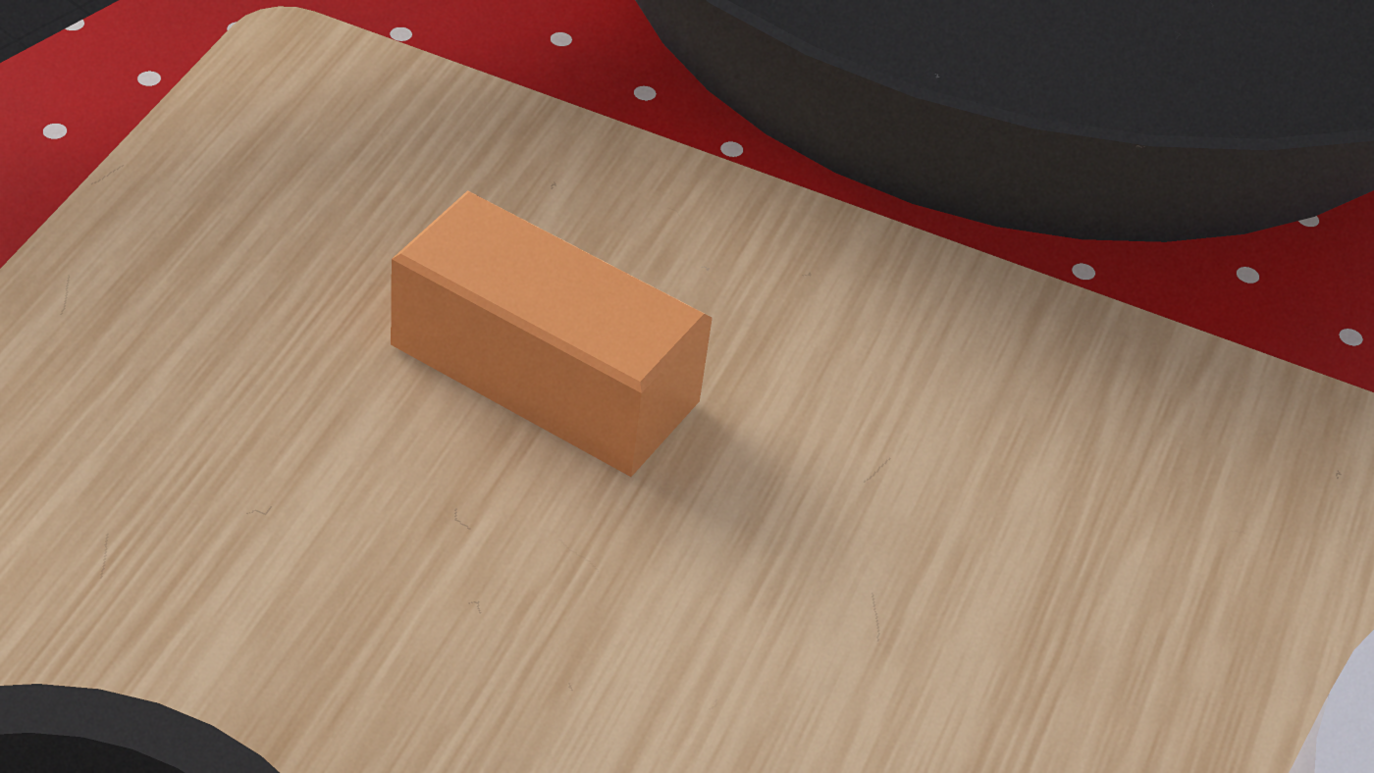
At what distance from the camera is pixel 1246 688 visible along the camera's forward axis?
0.39 meters

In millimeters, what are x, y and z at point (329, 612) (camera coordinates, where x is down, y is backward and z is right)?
(36, -377, -57)

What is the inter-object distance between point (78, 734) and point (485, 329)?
0.395ft

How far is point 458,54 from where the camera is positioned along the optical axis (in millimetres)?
476

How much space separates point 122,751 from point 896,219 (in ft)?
0.68

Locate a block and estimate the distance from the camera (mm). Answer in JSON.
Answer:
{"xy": [549, 332], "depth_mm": 392}

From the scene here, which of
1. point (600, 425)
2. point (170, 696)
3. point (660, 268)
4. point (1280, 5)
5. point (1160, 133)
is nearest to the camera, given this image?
point (170, 696)

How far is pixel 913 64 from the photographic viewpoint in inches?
18.97

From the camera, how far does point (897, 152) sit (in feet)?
1.44

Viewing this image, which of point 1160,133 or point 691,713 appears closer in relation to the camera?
point 691,713

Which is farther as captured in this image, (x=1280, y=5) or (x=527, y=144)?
(x=1280, y=5)

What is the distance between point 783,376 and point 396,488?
2.90 inches

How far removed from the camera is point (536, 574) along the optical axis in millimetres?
387

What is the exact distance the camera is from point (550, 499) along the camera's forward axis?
0.40 meters

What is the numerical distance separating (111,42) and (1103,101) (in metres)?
0.20

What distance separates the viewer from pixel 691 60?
18.37 inches

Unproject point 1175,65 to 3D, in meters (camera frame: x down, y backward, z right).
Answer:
(-0.067, -0.490, 0.102)

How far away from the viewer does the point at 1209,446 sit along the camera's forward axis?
1.382 ft
